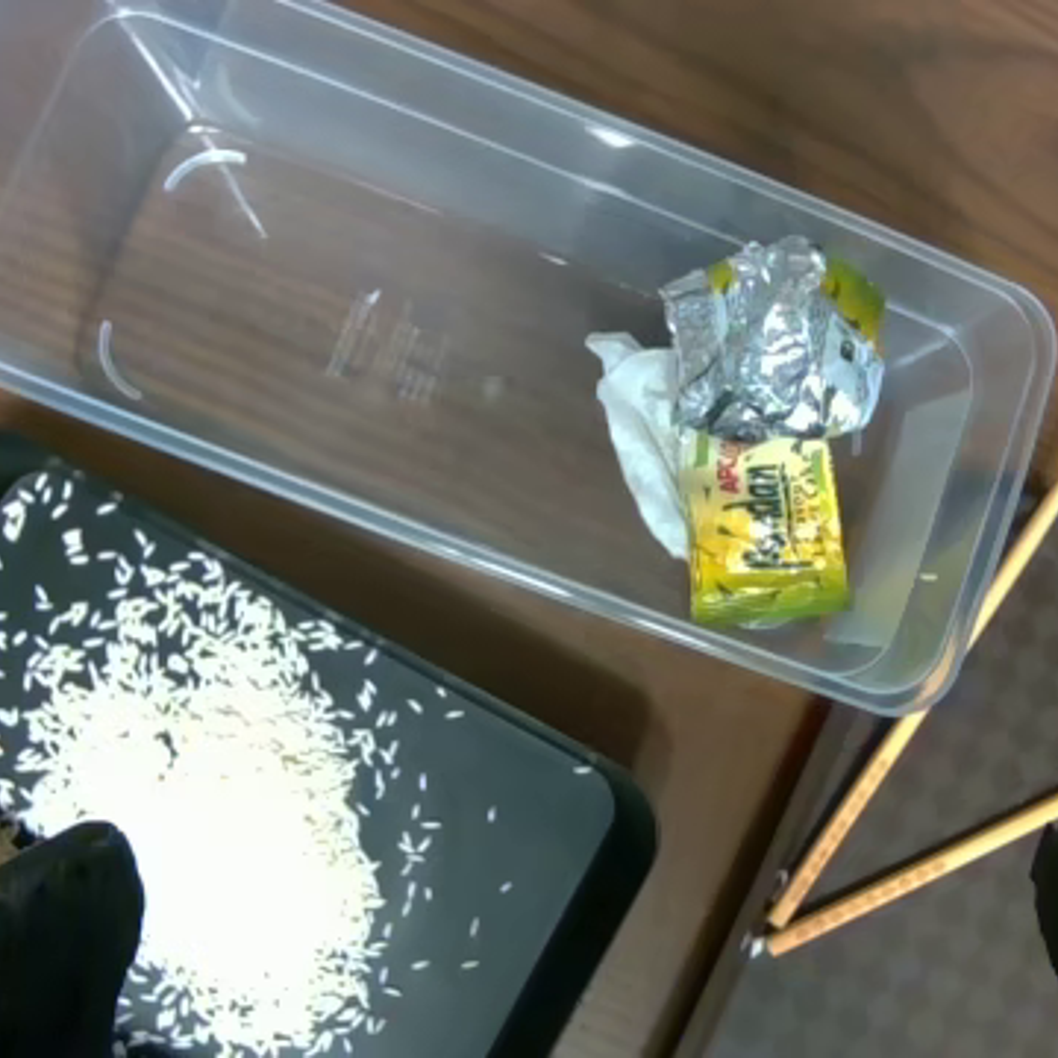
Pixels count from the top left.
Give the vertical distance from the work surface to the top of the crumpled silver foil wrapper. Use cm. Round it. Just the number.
11
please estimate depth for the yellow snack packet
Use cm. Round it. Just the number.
33
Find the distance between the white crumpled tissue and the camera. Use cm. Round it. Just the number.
34
